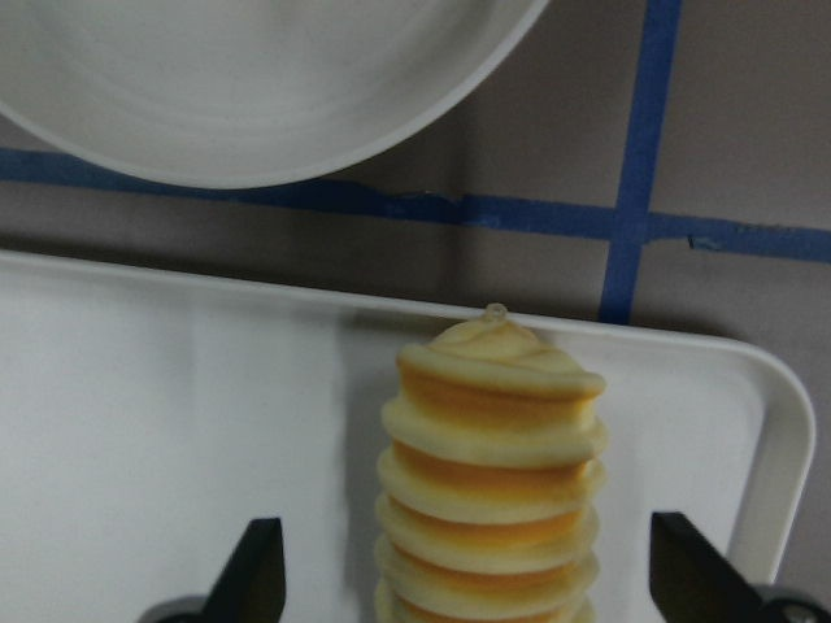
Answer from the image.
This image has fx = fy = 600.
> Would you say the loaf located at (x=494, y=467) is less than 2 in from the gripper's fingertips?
yes
